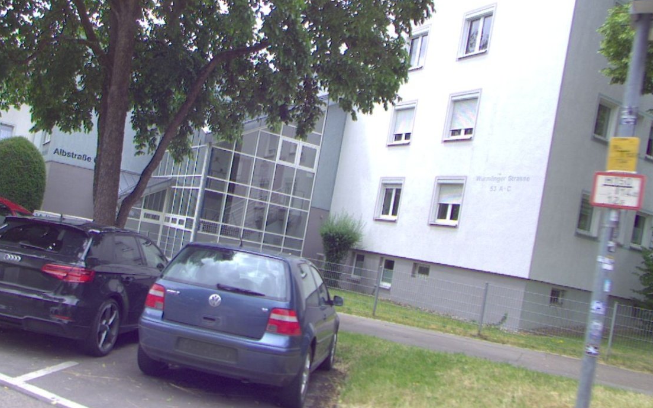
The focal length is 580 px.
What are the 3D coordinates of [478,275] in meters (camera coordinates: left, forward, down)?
(-4.32, 17.76, 2.02)

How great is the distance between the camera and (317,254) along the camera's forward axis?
23833 mm

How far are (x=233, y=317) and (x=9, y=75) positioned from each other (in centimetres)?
1161

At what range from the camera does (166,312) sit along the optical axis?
5.22 m

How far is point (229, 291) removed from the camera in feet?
17.2

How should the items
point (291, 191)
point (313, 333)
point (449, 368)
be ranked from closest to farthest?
point (313, 333) < point (449, 368) < point (291, 191)

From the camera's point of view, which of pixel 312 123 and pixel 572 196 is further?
pixel 572 196

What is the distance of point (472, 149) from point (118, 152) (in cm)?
1129

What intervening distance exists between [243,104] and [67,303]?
9.35m

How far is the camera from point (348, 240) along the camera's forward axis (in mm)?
20928

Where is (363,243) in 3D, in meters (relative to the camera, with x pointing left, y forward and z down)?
(-1.30, 22.15, 1.41)

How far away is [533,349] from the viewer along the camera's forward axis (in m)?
13.3

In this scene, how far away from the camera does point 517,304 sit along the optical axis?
650 inches

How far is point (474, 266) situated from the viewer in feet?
58.4

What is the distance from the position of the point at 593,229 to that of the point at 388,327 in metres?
8.10

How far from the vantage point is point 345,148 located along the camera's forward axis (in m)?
24.2

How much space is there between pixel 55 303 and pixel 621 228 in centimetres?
484

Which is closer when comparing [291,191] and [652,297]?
[652,297]

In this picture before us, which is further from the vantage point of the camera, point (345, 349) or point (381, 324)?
point (381, 324)

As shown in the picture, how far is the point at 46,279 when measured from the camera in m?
5.62

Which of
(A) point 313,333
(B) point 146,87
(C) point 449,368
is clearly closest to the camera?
(A) point 313,333

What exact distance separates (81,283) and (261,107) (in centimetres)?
907

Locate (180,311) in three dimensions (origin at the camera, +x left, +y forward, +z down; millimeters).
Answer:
(1342, 5212, 956)
